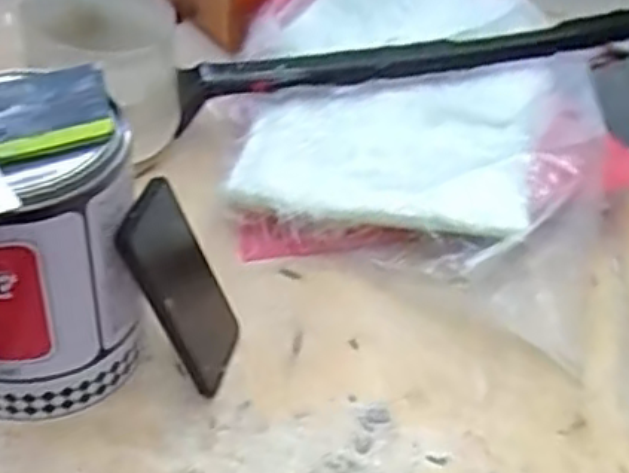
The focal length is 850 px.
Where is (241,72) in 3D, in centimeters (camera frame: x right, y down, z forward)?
(-7.9, -17.8, 91.5)

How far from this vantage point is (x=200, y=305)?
0.77m

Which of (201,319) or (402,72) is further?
(402,72)

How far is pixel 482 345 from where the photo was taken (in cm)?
71.8

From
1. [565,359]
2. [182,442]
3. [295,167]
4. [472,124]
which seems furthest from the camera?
[472,124]

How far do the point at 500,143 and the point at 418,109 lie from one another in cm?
9.2

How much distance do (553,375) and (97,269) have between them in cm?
37.5

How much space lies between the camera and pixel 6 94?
1.966 feet

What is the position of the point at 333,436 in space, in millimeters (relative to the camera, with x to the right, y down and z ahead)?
(14, 151, 651)

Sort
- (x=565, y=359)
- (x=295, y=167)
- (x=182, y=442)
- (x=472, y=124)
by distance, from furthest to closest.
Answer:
(x=472, y=124)
(x=295, y=167)
(x=565, y=359)
(x=182, y=442)

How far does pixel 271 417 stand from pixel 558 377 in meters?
0.24

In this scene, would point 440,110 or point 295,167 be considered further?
point 440,110

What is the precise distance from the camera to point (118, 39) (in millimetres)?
998

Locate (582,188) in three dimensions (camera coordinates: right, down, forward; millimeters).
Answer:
(242, -44, 779)

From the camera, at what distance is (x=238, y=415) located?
66.0 cm

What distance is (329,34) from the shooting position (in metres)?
1.00

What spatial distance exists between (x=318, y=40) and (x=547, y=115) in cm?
28.1

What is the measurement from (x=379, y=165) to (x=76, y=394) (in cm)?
35.7

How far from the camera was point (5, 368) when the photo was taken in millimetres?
603

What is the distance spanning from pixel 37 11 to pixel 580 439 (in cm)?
65.5

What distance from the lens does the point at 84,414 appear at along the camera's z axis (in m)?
0.65

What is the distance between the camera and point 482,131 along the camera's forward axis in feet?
2.88
